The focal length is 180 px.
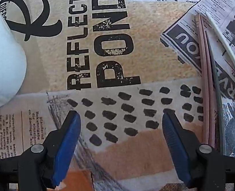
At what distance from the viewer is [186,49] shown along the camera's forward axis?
0.601ft

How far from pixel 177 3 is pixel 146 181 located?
21.4 cm

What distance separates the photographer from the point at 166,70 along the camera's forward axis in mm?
174

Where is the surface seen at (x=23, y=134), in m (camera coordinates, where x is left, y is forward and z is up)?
(0.089, 0.149, -0.040)

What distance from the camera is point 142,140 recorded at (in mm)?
154

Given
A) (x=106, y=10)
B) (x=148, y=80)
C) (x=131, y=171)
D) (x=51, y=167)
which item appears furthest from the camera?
(x=106, y=10)

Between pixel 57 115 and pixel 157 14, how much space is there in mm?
163

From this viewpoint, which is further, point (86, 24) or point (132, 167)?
point (86, 24)

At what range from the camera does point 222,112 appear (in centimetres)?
16.3

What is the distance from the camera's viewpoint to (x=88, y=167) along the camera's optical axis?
14.5 centimetres

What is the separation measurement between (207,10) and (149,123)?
180 millimetres

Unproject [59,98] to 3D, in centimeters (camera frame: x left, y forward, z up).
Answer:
(5.5, 16.1, -0.4)

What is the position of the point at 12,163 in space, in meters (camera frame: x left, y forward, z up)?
(0.052, 0.072, -0.036)

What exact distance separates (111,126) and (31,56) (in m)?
0.11

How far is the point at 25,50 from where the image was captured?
0.17m

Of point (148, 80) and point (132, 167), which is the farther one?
point (148, 80)

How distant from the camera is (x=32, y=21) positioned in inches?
7.29

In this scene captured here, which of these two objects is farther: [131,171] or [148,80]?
[148,80]

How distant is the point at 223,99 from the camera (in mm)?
168

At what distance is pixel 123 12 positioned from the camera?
0.19 m

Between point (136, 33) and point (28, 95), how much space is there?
0.434ft

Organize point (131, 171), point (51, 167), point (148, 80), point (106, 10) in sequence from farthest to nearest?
point (106, 10), point (148, 80), point (131, 171), point (51, 167)

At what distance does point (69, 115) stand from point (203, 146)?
83 millimetres
